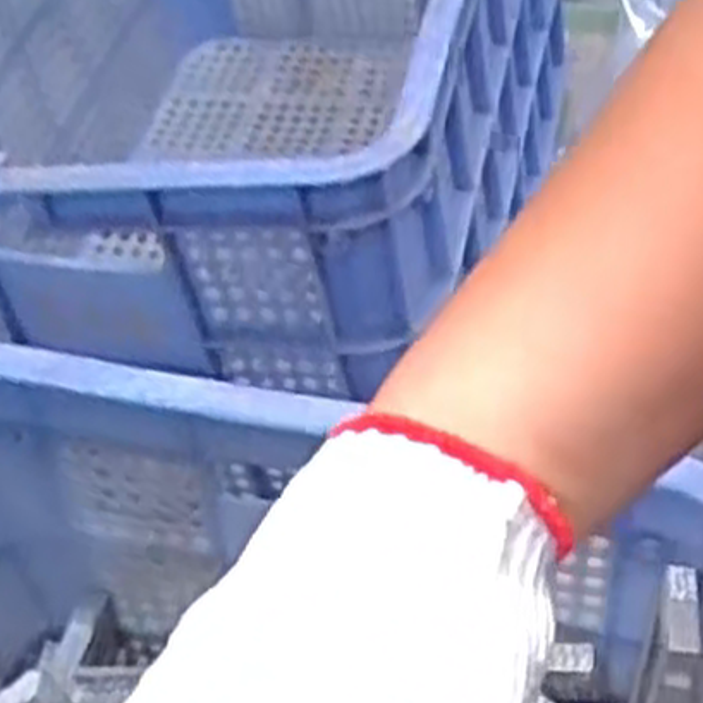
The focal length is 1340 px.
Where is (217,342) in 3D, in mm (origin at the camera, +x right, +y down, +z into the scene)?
(-65, -4, 662)

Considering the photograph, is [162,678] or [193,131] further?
[193,131]

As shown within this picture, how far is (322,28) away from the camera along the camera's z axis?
3.480 feet

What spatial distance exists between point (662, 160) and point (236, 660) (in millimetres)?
137

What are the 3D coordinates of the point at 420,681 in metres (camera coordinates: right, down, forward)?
(0.013, 0.060, 0.242)

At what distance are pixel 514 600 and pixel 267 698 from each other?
0.162ft

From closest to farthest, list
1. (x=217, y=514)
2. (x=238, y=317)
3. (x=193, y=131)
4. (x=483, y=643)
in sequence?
1. (x=483, y=643)
2. (x=217, y=514)
3. (x=238, y=317)
4. (x=193, y=131)

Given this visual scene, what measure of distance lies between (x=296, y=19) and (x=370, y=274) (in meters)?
0.500

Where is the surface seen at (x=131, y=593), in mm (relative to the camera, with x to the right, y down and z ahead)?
(-104, 115, 648)

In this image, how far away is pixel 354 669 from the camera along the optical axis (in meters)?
0.245

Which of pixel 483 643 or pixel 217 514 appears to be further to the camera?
pixel 217 514

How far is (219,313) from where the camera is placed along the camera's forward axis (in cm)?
65.1

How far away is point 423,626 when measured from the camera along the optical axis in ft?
0.811

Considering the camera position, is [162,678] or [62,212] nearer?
[162,678]

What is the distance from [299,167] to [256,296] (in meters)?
0.099

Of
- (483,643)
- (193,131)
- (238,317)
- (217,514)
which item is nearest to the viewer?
(483,643)

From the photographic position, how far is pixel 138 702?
251mm

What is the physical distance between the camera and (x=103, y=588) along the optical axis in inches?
25.49

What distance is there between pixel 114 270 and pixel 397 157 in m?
0.163

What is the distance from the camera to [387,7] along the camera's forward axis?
104.5 cm

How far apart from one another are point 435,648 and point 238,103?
825 mm

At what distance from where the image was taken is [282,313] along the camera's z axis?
0.656m

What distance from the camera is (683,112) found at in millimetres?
284
